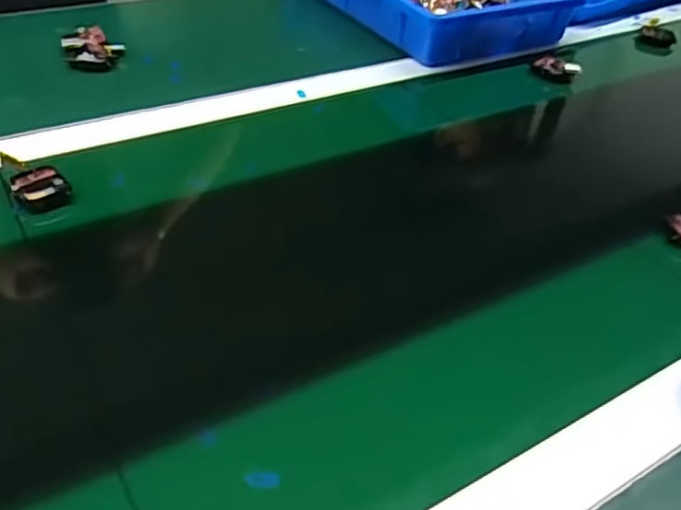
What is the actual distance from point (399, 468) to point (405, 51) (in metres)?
0.51

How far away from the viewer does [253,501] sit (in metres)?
0.32

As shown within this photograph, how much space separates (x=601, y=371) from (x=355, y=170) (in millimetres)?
1122

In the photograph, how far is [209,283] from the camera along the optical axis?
155.0cm

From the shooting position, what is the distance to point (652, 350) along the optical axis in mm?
425

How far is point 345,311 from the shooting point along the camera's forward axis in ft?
5.15

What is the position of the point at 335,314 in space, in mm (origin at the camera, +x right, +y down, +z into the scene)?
(-13, 150, 1572)

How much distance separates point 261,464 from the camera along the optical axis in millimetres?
346

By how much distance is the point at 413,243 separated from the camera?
1.51m

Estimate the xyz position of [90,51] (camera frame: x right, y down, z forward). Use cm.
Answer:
(-26.4, -21.5, 64.6)

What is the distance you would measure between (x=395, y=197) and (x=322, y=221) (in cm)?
18.8

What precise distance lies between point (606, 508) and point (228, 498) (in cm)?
19.3

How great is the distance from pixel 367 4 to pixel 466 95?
17.4cm

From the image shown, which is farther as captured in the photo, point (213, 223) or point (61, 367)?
point (213, 223)

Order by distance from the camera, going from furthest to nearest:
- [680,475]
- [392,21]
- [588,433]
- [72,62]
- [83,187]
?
[392,21], [72,62], [83,187], [588,433], [680,475]

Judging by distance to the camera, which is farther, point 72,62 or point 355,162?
point 355,162

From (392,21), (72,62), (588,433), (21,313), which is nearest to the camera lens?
(588,433)

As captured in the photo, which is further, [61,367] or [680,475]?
[61,367]

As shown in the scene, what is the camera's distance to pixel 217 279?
5.089 ft

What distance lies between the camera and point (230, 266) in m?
1.55

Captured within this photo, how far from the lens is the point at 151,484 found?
31.8cm

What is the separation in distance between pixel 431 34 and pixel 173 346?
110.5 cm

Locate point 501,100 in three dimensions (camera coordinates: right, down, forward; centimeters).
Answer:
(18.4, -17.7, 71.9)
